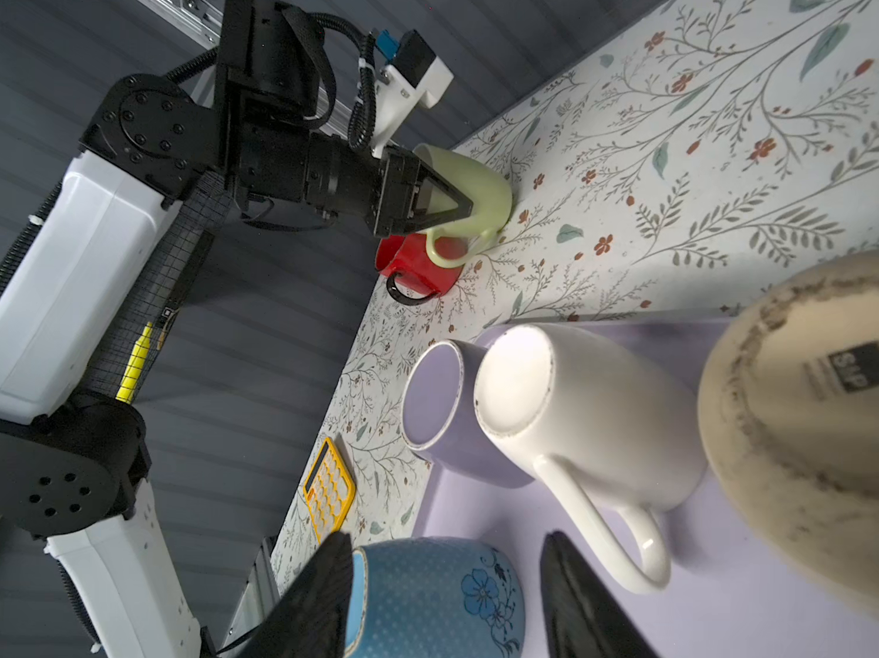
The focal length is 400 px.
> Towing the green mug at pixel (469, 175) and the blue mug at pixel (438, 607) away from the lens together, is the blue mug at pixel (438, 607) the trailing one?
yes
> Suppose the gripper picks items starting from the bottom of the frame and working up. Which of the blue mug at pixel (438, 607) or the green mug at pixel (469, 175) does it pick first?
the blue mug
> If a depth image from this camera shows near things brighter, would the green mug at pixel (469, 175) appear brighter than the blue mug at pixel (438, 607)?
no
